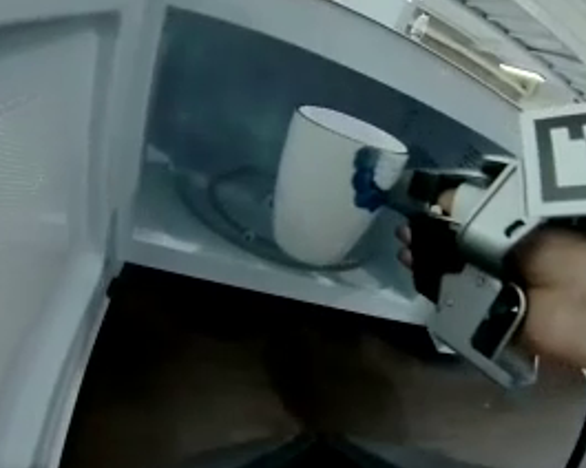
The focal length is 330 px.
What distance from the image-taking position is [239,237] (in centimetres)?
30.3

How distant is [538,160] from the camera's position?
6.17 inches

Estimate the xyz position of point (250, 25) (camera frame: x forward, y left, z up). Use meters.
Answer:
(0.185, 0.026, 0.124)

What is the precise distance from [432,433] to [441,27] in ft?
21.428

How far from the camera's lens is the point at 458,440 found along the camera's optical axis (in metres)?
0.240

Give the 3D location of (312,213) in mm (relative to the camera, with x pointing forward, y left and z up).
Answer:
(228, -13, 15)

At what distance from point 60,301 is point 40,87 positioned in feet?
0.403

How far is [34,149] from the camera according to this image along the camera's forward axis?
117mm

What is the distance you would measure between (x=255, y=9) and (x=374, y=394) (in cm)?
29.2

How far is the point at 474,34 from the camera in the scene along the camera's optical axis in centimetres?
468.1

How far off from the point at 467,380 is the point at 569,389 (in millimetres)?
227

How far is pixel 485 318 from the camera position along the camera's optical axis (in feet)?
0.590

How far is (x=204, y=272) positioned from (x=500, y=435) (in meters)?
0.326

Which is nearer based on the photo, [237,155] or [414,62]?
[414,62]

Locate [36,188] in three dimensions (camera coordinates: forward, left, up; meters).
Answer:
(0.128, 0.110, 0.022)

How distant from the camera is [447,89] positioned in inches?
7.99

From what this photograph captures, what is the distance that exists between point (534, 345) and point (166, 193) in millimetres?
328

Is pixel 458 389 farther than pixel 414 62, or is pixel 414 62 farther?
pixel 458 389

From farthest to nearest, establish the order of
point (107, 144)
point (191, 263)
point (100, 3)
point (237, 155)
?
1. point (237, 155)
2. point (191, 263)
3. point (107, 144)
4. point (100, 3)

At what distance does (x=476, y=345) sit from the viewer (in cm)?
18.2

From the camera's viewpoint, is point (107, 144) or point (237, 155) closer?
point (107, 144)

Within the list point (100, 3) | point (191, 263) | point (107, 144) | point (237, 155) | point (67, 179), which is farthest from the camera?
point (237, 155)

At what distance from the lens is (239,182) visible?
0.392 m
